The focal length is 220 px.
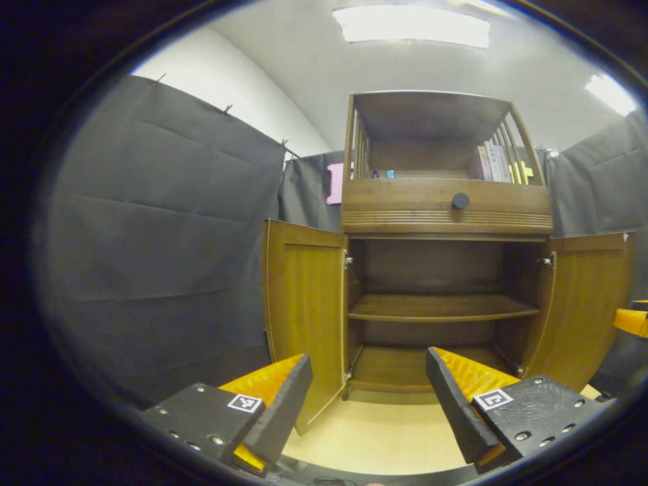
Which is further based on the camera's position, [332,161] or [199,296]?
[332,161]

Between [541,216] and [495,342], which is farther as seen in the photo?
[495,342]

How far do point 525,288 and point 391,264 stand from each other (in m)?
0.50

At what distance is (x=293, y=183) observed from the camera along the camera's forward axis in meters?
1.50

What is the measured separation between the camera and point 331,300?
490 millimetres

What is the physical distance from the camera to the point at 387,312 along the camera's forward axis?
1.797 ft

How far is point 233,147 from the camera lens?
1.17 m

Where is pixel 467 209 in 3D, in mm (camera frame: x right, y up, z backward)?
(322, 89, -407)

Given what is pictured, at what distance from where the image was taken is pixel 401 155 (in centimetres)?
82.4

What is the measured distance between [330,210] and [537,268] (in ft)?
3.90

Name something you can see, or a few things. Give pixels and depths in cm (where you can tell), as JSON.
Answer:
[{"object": "pale floor", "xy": [382, 439]}, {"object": "shoe cabinet", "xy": [445, 223], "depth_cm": 42.8}]

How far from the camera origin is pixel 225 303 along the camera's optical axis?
106.0cm

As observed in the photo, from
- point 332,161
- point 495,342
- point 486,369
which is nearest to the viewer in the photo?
point 486,369

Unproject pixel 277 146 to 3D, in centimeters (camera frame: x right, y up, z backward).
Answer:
(-39.5, 85.1, -151.5)

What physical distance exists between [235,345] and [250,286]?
417mm

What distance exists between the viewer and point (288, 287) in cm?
35.0

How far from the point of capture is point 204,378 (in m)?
0.79

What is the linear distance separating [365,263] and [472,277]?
0.42 meters
